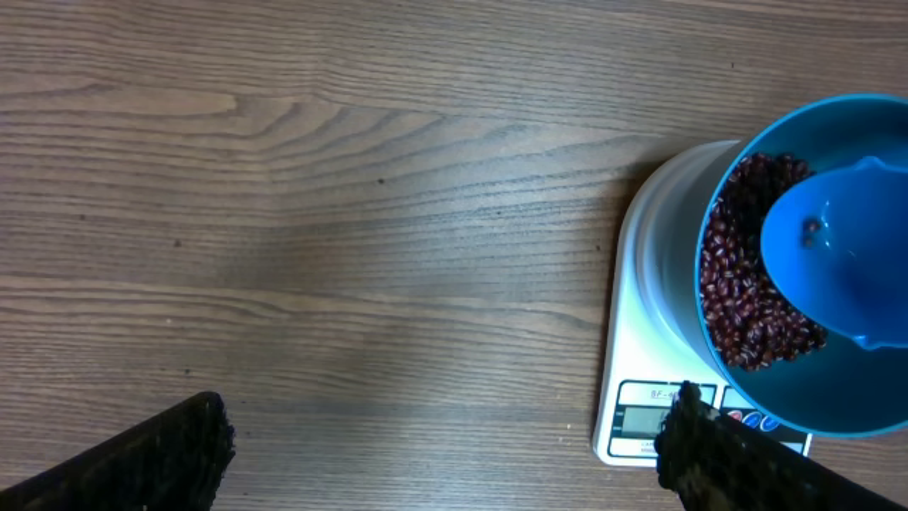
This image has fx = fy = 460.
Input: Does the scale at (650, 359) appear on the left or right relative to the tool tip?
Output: right
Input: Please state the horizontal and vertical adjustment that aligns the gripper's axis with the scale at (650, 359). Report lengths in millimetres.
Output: right 128, down 120
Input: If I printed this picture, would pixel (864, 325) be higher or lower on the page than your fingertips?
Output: Higher.
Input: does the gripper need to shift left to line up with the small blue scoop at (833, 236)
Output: No.
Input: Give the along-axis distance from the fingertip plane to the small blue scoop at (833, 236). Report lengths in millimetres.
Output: 131
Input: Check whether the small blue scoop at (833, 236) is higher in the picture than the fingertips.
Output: Yes.
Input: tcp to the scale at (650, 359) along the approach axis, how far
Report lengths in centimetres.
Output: 16.9
